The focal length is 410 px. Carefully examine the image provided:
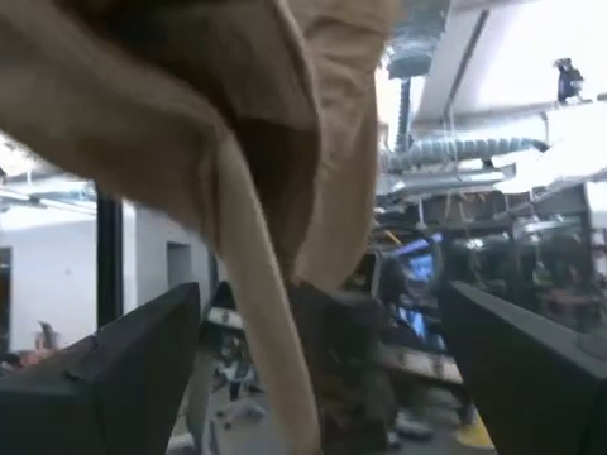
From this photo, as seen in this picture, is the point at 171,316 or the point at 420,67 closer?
the point at 171,316

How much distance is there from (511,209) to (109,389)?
18.656 ft

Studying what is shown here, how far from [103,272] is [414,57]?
2668 millimetres

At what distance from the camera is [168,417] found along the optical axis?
83 mm

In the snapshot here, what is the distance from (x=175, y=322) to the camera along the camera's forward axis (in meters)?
0.083

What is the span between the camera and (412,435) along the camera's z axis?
1.040 metres

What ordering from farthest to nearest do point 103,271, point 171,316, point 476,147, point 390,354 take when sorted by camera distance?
1. point 476,147
2. point 103,271
3. point 390,354
4. point 171,316

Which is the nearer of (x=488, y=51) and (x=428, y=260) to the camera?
(x=428, y=260)

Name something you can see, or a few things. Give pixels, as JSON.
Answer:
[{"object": "hat", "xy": [263, 341]}]

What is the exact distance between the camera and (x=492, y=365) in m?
0.087

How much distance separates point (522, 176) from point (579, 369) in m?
5.382

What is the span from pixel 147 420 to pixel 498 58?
4099 mm

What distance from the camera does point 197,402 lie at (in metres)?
2.261

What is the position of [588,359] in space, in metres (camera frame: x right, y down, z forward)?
(0.046, 0.022, 0.068)

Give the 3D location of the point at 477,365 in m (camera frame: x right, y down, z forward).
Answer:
(0.039, 0.031, 0.093)

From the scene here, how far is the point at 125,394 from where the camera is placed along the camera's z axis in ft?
0.209

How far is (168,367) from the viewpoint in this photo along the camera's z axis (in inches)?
3.20

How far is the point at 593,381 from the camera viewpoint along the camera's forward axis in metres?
0.064
